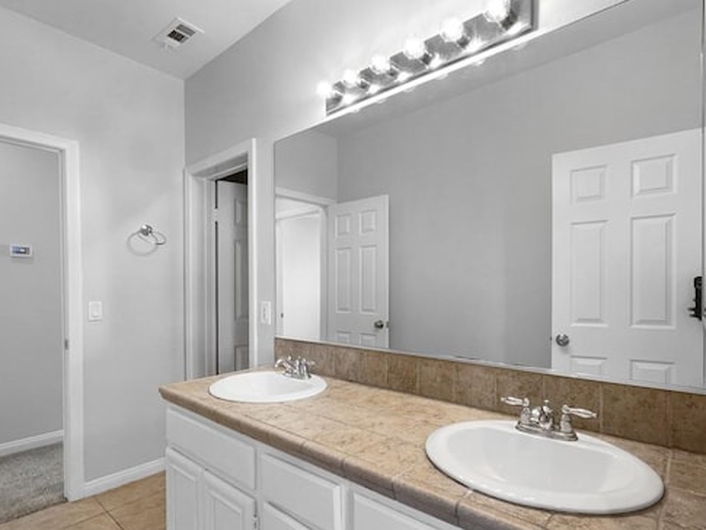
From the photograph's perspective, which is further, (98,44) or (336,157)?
(98,44)

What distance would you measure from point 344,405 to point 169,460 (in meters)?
0.83

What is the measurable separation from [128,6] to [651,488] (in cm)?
291

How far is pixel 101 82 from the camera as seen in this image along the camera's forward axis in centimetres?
265

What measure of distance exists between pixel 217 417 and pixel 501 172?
49.0 inches

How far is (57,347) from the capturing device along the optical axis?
3345 millimetres

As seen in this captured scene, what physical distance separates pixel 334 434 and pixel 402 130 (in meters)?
1.15

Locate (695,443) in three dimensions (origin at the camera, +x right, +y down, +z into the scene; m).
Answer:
(0.85, 0.45, 0.93)

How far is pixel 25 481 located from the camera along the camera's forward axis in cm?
265

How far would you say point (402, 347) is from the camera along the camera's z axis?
1594 mm

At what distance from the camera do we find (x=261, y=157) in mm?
2301

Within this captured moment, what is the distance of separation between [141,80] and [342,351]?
2276 millimetres

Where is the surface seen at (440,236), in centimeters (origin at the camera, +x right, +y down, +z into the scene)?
(33, -10, 149)

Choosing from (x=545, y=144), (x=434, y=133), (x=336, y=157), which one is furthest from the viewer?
(x=336, y=157)

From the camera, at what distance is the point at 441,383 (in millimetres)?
1443

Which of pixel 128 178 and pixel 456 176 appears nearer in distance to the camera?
pixel 456 176

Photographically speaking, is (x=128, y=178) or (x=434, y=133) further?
(x=128, y=178)

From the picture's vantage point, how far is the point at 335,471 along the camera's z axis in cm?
97

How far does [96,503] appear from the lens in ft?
7.78

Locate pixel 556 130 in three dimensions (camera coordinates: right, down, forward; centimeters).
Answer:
(62, -40, 122)

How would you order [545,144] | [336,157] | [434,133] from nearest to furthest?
[545,144]
[434,133]
[336,157]

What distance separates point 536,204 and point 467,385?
64 cm

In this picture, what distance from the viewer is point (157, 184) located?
2857 millimetres
